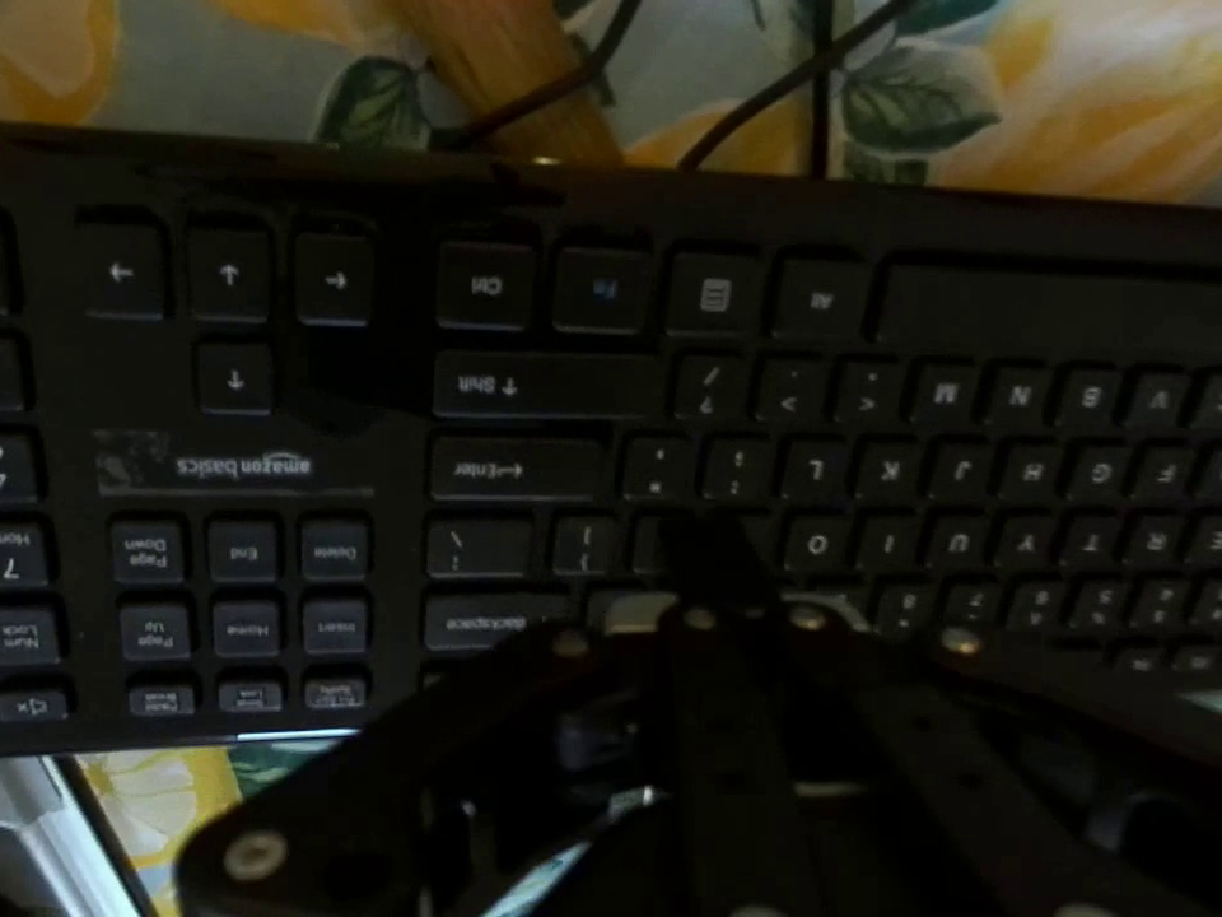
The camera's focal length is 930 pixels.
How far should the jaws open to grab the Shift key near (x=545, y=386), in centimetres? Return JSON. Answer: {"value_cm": 1.4}
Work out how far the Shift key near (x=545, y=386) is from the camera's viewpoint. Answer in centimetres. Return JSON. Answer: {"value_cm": 19.8}
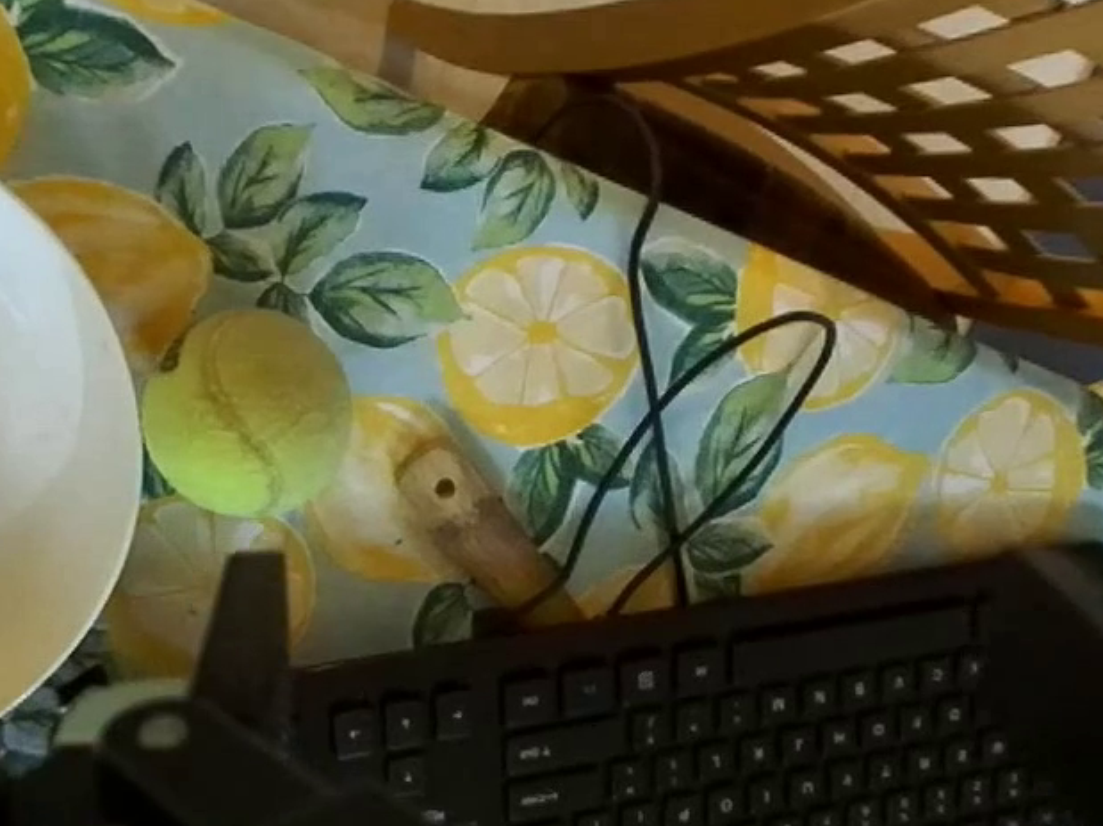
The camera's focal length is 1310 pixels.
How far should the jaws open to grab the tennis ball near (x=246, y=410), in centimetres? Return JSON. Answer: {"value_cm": 7.2}
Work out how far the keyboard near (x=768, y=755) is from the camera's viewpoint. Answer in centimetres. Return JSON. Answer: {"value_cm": 51.8}
